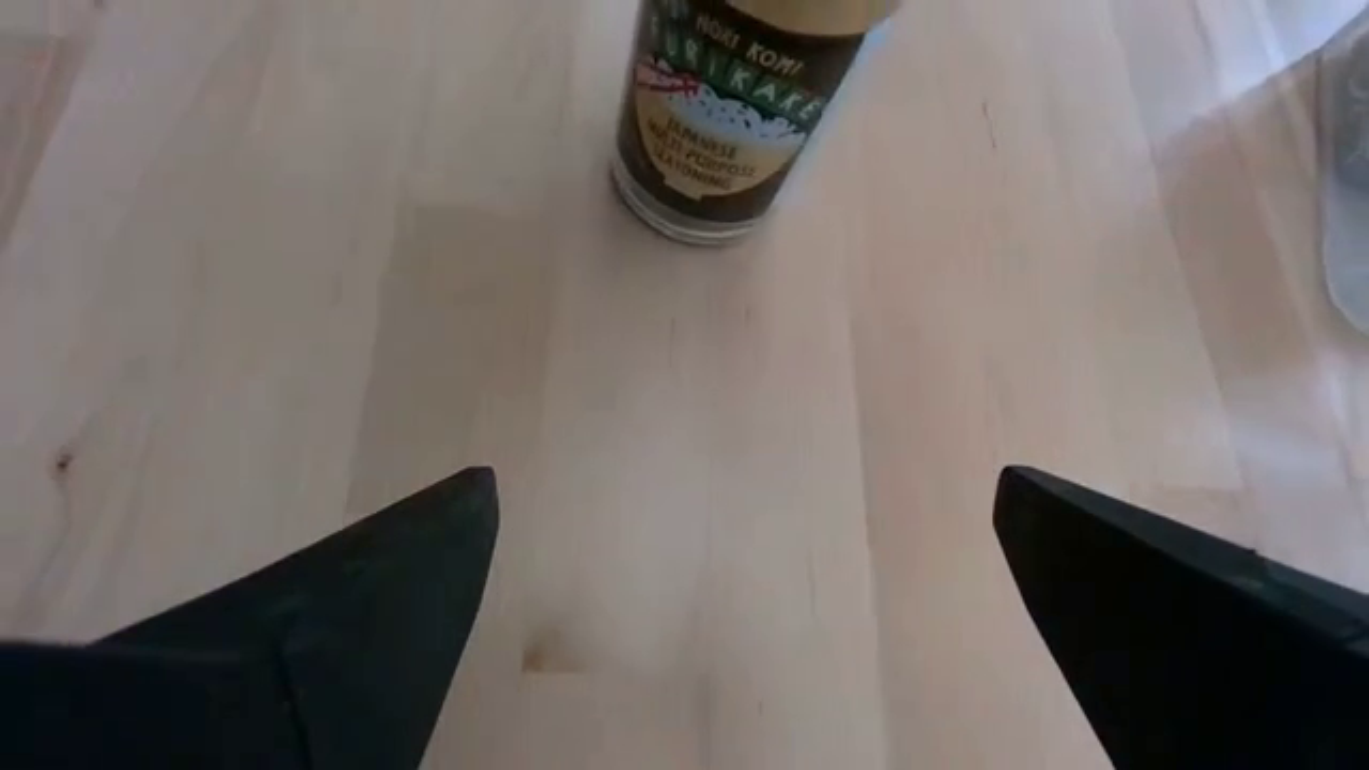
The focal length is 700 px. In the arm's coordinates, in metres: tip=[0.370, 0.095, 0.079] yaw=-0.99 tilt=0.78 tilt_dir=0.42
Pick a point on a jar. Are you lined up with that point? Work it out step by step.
Jar: pixel (734, 105)
Spot straight below the gripper: (671, 582)
Gap right in the picture ≈ 0.004 m
Gap up in the picture ≈ 0.103 m
Picture right, in the arm's axes = (cos(yaw), sin(yaw)) = (cos(-0.99), sin(-0.99)) = (0.549, -0.836)
Picture up, in the arm's axes = (-sin(yaw), cos(yaw)) = (0.836, 0.549)
Move = gap right × picture right + gap up × picture up = 0.004 × (0.549, -0.836) + 0.103 × (0.836, 0.549) = (0.088, 0.053) m
Target = tip + move = (0.370, 0.095) + (0.088, 0.053) = (0.458, 0.148) m
Distance to move = √(0.088² + 0.053²) = 0.103 m
Lined up (within 0.02 m)? 0.103 ≥ 0.02, so no
